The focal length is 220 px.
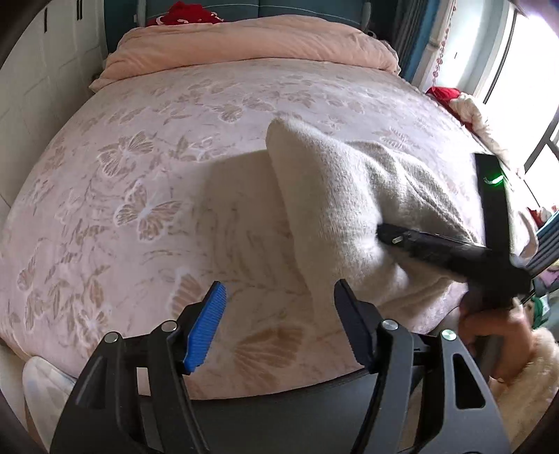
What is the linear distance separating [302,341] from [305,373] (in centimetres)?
3.4

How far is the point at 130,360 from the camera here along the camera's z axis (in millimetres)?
52

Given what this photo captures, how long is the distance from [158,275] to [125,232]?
0.083 metres

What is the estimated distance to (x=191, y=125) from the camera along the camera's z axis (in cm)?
36.2

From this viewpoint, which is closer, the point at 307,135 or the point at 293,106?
the point at 307,135

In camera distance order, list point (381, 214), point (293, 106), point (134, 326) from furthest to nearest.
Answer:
1. point (293, 106)
2. point (381, 214)
3. point (134, 326)

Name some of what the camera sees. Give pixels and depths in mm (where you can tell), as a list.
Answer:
- cream knitted garment [335,206]: 204 mm
- peach quilt [245,42]
- pink butterfly-patterned bedspread [140,182]: 271 mm

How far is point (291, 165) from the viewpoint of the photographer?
0.249 metres

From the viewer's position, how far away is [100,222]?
8.73 inches

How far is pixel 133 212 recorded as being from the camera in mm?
241

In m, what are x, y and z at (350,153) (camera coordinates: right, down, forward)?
(0.091, -0.094, 0.250)

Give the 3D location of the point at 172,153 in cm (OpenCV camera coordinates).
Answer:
(-17.7, -12.3, 31.1)

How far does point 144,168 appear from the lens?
0.941ft

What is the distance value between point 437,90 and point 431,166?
1.703 meters

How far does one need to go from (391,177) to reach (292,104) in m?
0.318

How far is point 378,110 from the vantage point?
53.3 centimetres

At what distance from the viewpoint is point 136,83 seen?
20.95 inches

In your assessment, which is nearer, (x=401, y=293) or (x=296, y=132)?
(x=401, y=293)
